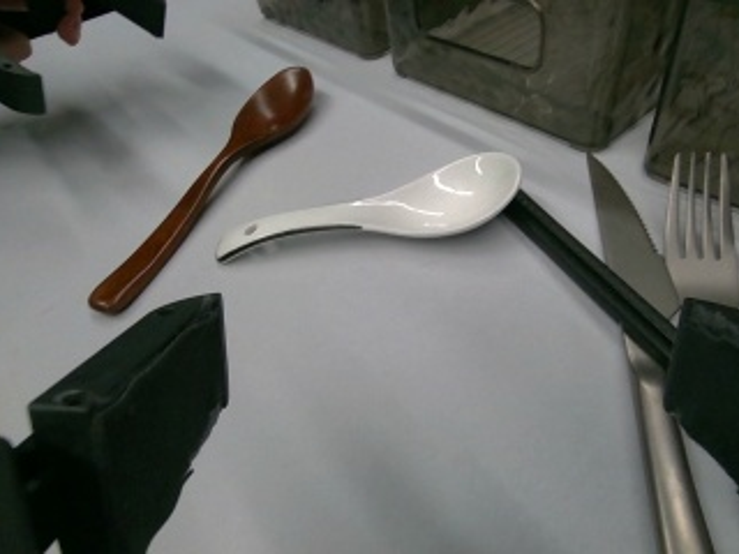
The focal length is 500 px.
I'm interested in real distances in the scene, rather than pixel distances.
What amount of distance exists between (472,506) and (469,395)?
0.113ft

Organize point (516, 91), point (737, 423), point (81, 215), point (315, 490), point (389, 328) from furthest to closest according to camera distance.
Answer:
point (81, 215) → point (516, 91) → point (389, 328) → point (315, 490) → point (737, 423)

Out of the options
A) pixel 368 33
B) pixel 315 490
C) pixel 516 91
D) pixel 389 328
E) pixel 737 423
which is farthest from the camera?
pixel 368 33

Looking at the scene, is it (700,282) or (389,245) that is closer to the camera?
(700,282)

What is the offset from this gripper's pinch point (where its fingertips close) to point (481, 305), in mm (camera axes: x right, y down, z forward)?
(27, 4, 72)

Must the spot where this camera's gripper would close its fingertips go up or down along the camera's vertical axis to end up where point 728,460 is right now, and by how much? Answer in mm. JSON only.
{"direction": "down", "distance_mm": 21}

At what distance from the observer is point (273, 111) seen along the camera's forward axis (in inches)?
11.12

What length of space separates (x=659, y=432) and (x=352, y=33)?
0.301m

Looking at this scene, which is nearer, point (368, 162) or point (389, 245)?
point (389, 245)

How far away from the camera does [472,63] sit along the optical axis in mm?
257

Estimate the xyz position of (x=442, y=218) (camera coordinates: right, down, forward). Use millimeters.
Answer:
(29, -24, 200)

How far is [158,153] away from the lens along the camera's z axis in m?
0.302

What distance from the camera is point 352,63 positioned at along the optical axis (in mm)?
339

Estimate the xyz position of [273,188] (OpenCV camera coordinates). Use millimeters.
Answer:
(-48, -45, 257)

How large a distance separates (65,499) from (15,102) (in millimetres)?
238

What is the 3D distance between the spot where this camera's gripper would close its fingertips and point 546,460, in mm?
67

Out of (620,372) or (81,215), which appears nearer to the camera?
(620,372)

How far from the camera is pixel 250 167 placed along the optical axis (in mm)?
274

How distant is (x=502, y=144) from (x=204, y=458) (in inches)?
7.57

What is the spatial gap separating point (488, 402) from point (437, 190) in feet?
0.312

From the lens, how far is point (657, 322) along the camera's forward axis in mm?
155

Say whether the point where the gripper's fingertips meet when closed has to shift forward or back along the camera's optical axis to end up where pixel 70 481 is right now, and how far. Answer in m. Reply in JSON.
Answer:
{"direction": "back", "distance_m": 0.051}

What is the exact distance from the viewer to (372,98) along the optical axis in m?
0.302

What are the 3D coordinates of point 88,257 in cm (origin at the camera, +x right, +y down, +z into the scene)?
(-13.4, -0.9, 24.6)

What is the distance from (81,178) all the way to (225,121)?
0.089 meters

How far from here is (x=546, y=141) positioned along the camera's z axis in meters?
0.244

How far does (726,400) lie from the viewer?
7.3 cm
